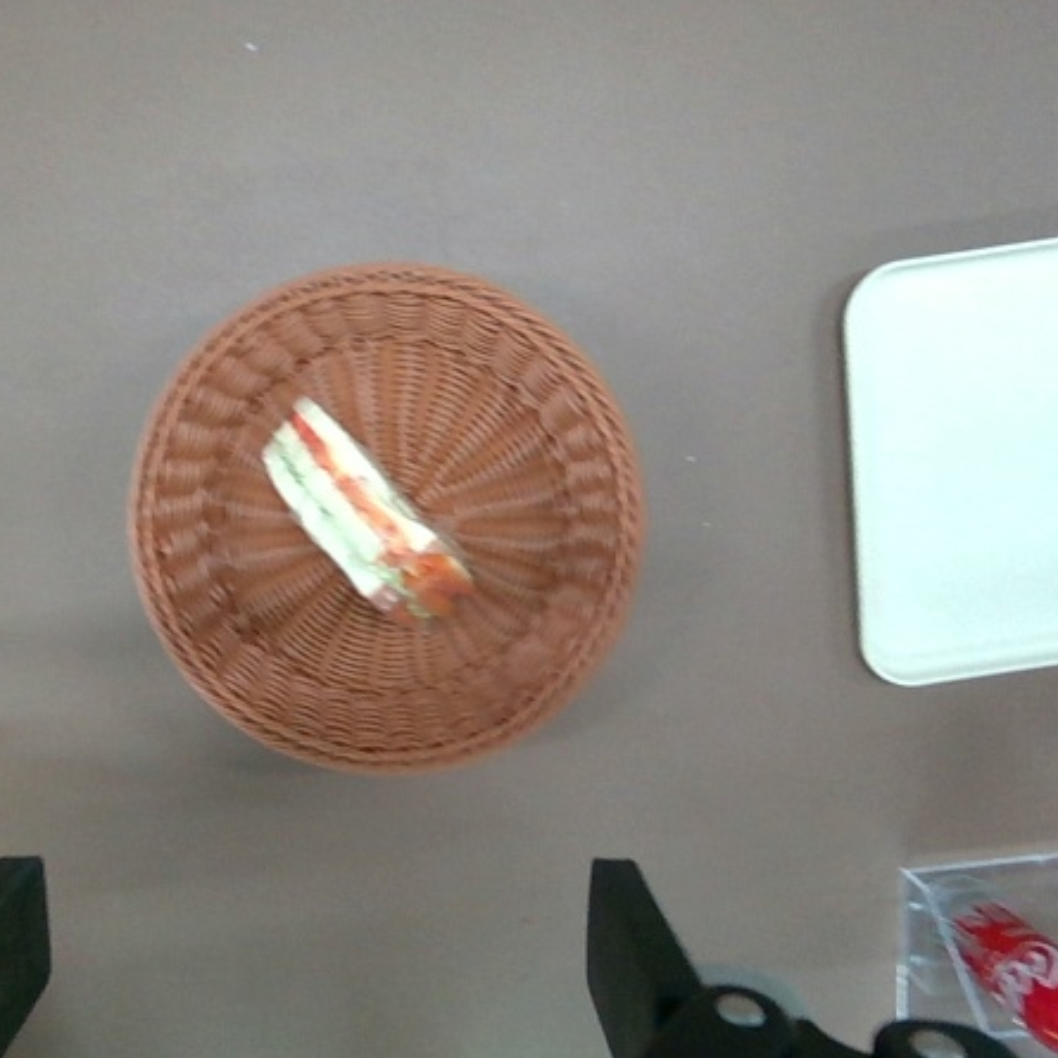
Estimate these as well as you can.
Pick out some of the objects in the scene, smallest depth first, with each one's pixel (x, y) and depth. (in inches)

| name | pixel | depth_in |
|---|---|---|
| wrapped sandwich | [329, 483] | 19.6 |
| brown wicker basket | [486, 414] | 21.7 |

